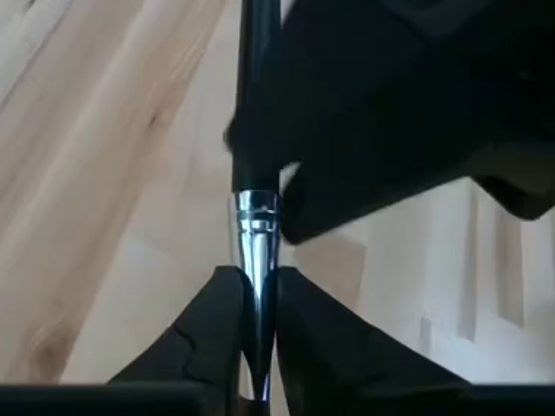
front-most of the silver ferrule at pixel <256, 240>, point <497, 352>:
the silver ferrule at pixel <256, 240>
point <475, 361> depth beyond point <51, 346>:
11.9 cm
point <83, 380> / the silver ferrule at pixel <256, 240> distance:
13.3 cm
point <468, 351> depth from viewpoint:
30.3 cm
